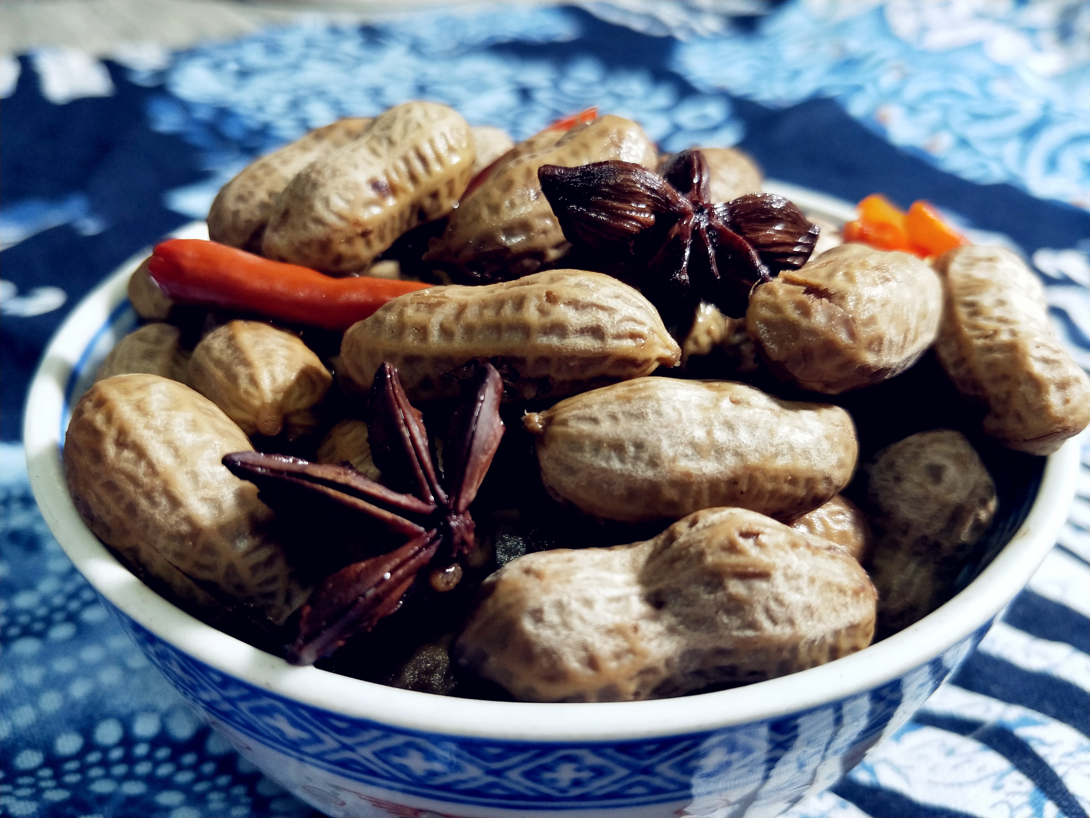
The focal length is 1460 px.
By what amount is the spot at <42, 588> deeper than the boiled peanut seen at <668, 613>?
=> 6.6 cm
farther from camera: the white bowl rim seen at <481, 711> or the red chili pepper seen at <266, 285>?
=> the red chili pepper
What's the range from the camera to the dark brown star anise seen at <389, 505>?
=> 14.9 cm
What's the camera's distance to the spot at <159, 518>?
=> 15.1 cm
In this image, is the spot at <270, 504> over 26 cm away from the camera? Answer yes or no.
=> no
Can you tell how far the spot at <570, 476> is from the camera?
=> 14.8 cm
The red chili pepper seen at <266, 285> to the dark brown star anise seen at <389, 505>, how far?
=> 4.1 cm
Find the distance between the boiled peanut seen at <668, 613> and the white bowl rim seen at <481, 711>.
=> 2.1 cm
